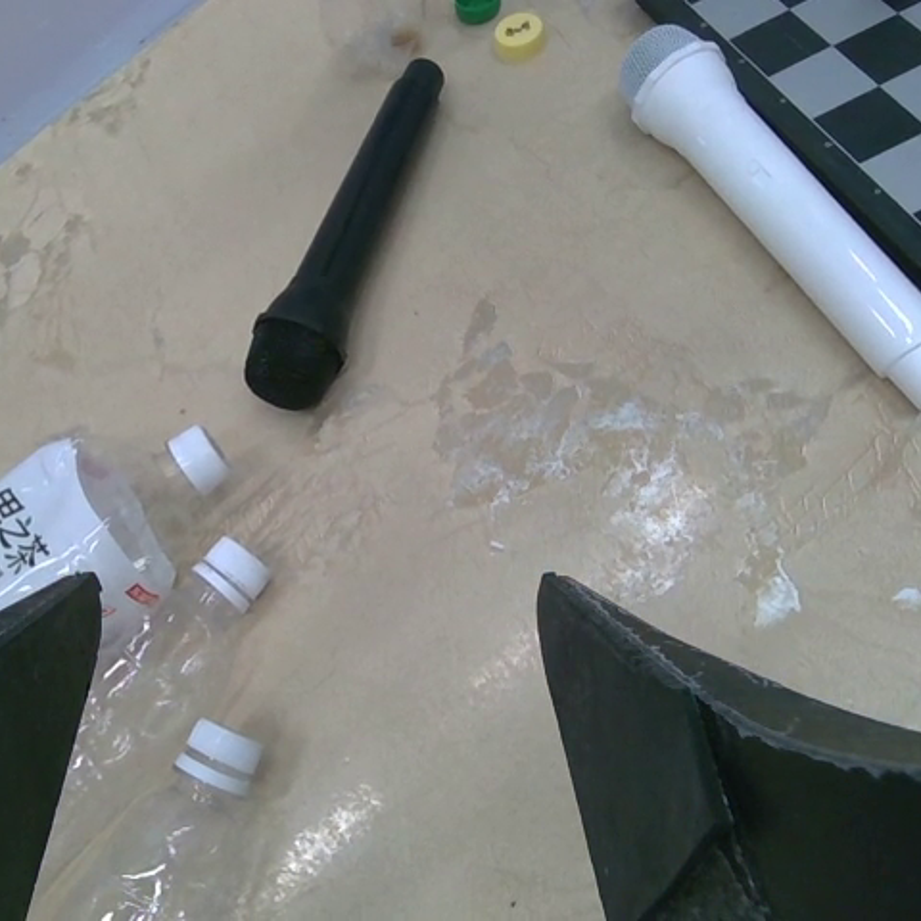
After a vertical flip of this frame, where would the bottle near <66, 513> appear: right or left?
left
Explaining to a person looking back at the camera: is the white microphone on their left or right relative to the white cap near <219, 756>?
left
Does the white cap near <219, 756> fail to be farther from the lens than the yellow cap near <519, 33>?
yes
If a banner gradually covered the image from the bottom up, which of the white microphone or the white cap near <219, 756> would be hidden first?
the white cap
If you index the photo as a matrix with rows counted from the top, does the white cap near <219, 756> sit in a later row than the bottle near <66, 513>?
yes
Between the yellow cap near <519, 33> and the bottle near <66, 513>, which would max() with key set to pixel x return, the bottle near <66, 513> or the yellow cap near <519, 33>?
the yellow cap
